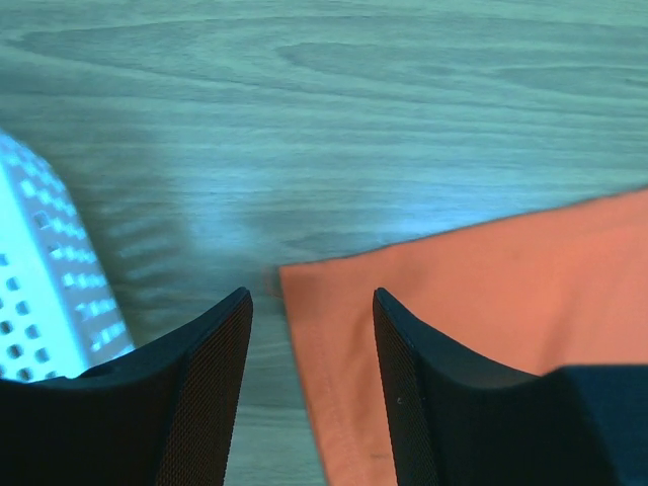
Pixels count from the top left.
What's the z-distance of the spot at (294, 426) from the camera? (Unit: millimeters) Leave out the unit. 207
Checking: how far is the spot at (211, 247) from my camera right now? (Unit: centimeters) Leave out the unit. 19.6
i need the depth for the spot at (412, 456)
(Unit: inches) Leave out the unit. 3.4
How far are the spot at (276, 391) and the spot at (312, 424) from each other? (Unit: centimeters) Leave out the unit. 2.6
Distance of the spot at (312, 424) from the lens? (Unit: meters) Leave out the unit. 0.208
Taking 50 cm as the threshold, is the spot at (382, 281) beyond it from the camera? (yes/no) no
